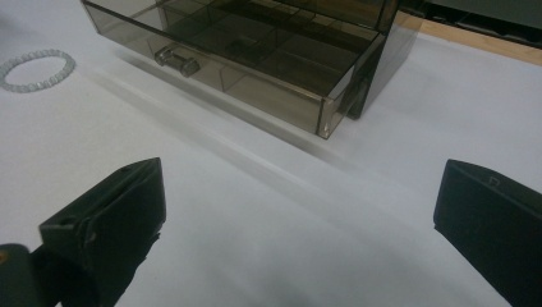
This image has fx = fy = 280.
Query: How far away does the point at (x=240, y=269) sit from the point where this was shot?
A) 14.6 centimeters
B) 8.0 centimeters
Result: A)
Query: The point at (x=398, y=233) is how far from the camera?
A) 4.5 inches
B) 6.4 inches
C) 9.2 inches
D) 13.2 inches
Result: B)
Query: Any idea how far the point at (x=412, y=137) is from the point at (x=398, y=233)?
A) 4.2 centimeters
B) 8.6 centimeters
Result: B)
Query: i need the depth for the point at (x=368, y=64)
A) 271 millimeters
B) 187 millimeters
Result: B)
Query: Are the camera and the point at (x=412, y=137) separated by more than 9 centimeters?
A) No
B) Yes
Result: B)
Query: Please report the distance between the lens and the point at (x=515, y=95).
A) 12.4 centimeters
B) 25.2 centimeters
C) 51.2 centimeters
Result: B)
